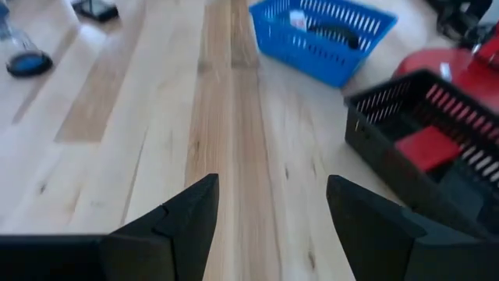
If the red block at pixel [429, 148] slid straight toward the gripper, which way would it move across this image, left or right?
left

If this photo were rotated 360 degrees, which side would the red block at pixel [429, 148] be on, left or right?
right

